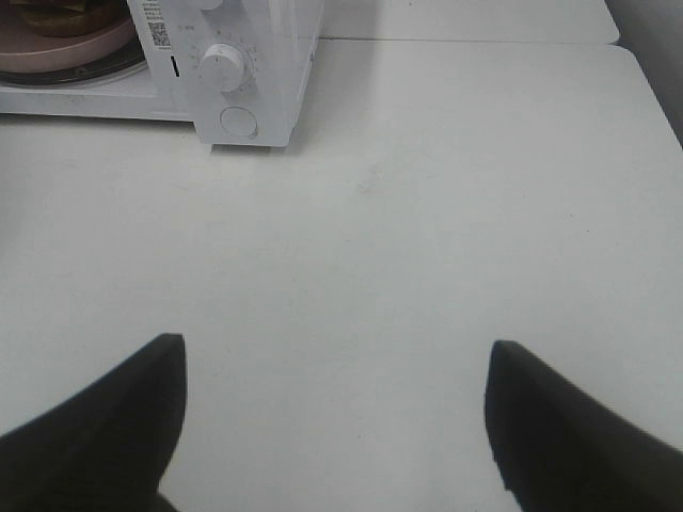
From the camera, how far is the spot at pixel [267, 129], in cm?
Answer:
approx. 52.1 cm
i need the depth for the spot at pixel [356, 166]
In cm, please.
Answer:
approx. 53.7 cm
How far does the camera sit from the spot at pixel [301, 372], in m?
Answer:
approx. 0.392 m
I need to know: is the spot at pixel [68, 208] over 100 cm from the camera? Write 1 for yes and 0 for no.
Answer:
0
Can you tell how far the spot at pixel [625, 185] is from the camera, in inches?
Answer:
approx. 19.9 in
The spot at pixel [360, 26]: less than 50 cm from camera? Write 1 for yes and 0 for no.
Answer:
0
